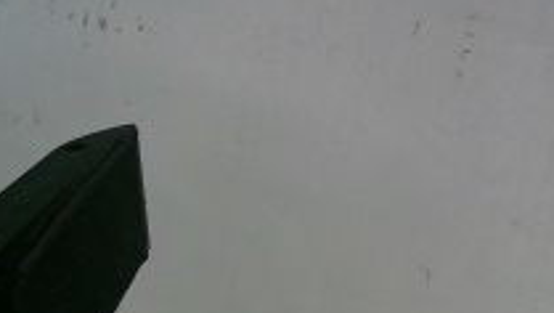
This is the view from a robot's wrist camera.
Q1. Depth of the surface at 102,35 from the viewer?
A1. Seen from the camera, the surface at 102,35 lies at a depth of 326 millimeters.

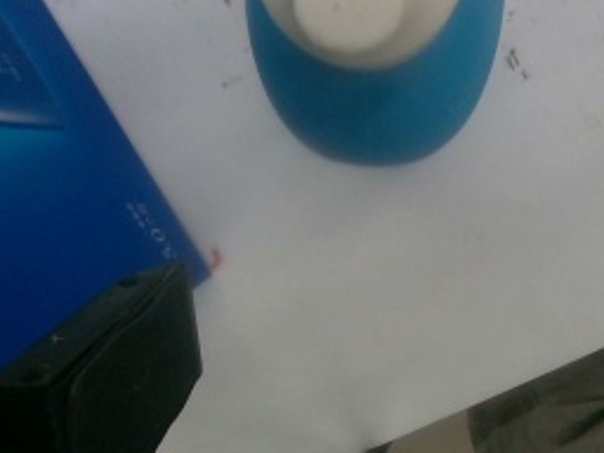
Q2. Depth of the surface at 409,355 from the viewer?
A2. Seen from the camera, the surface at 409,355 lies at a depth of 285 millimeters.

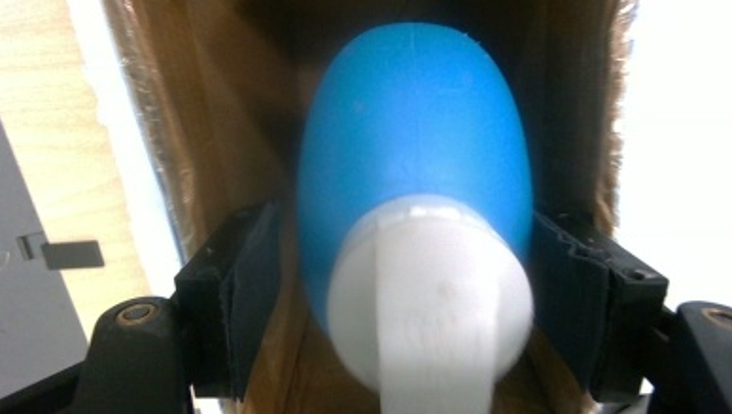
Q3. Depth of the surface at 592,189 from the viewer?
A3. Seen from the camera, the surface at 592,189 lies at a depth of 82 millimeters.

